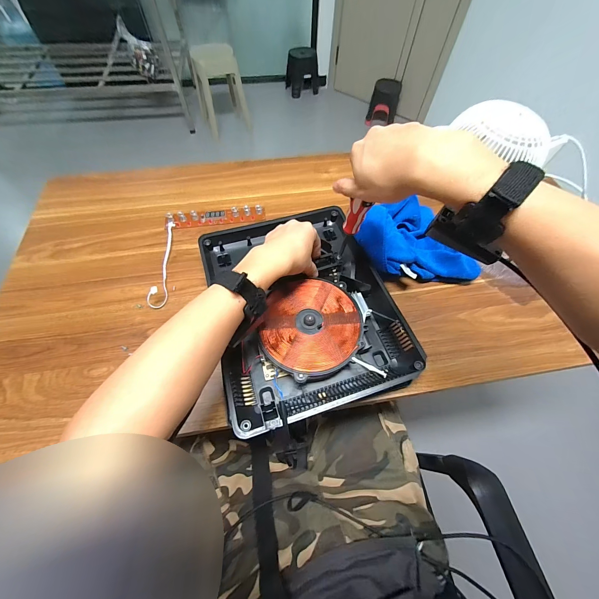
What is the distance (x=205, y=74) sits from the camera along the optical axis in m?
1.703

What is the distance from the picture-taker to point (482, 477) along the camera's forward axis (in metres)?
0.431

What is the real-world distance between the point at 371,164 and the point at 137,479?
0.485m

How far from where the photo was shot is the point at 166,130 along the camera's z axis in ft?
6.767

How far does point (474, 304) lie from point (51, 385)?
27.70 inches

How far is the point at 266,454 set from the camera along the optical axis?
0.521 metres

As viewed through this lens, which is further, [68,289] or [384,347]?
[68,289]

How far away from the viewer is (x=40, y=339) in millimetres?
444

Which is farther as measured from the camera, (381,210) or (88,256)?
(88,256)

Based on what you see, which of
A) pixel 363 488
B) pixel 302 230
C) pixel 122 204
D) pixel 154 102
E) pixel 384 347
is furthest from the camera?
pixel 154 102

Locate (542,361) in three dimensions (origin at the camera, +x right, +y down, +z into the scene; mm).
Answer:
(384, 97, 430)

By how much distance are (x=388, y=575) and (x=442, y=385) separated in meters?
0.290

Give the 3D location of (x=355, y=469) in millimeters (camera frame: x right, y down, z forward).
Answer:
(104, 313, 503)

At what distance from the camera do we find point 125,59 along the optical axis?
179.6 cm

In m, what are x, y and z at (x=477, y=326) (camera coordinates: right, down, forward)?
(0.303, 0.046, 0.464)

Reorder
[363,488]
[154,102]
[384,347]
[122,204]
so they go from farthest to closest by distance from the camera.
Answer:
1. [154,102]
2. [122,204]
3. [363,488]
4. [384,347]

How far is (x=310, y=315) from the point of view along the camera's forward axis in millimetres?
407

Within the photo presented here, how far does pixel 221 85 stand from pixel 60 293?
2.110 metres

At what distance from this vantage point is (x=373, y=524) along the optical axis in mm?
465

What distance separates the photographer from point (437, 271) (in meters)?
0.496

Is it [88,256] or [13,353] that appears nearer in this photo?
[13,353]

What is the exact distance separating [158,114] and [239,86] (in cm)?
66.3

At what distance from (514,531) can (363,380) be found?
0.305 meters
